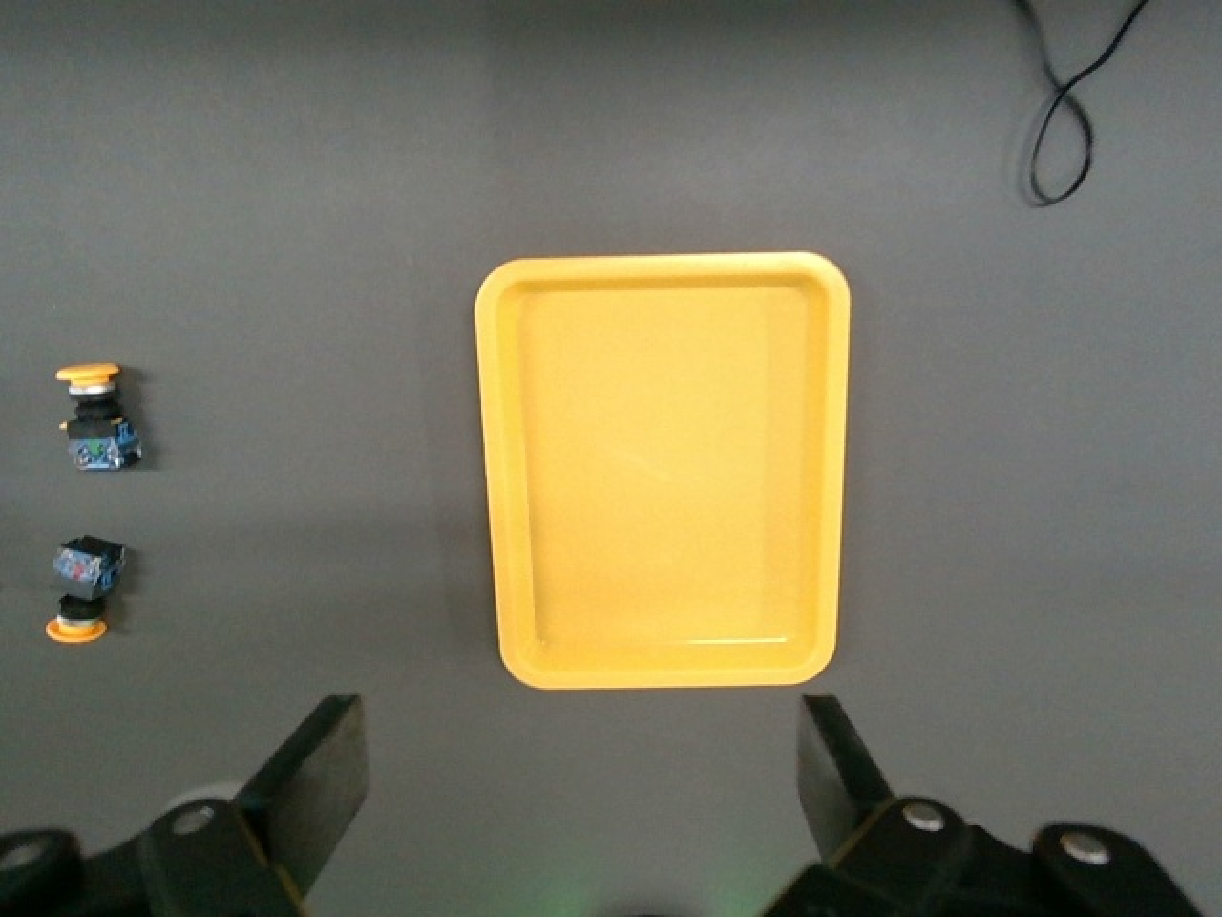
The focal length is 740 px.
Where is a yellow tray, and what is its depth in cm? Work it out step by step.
Pixel: (663, 392)
Edge pixels: (661, 257), (670, 685)
Apparent span = sqrt((670 - 661)**2 + (685 - 257)**2) = 428 px
True span ~ 33.1 cm
Distance = focal length * true span / apparent span = 740 * 33.1 / 428 = 57.2 cm
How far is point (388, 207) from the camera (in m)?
0.538
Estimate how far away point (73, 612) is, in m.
0.589
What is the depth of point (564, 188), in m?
0.532
